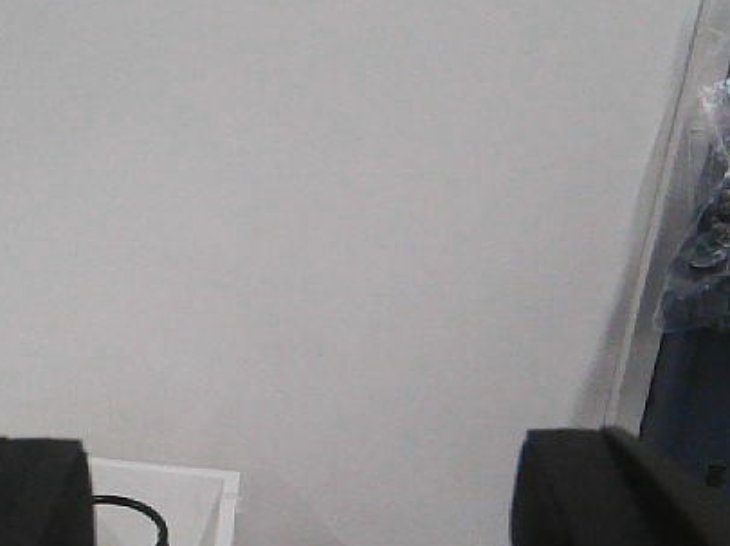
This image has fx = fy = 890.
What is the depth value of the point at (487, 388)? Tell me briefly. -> The estimated depth of the point at (487, 388) from the camera is 74.4 centimetres.
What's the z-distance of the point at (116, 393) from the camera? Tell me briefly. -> In camera coordinates, the point at (116, 393) has a depth of 72.6 centimetres.
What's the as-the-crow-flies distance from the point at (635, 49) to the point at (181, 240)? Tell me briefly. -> The straight-line distance between the point at (635, 49) and the point at (181, 240) is 37.5 centimetres.
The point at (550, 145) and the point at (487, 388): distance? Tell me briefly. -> Straight-line distance, the point at (550, 145) to the point at (487, 388): 20.4 centimetres.
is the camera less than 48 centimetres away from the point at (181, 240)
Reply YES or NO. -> NO
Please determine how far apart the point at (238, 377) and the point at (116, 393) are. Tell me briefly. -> The estimated distance from the point at (116, 393) to the point at (238, 377) is 10.2 centimetres.
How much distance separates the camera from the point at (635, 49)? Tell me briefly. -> Looking through the camera, the point at (635, 49) is about 68.1 centimetres away.
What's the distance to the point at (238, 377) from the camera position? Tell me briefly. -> Measured from the camera, the point at (238, 377) is 72.9 centimetres away.
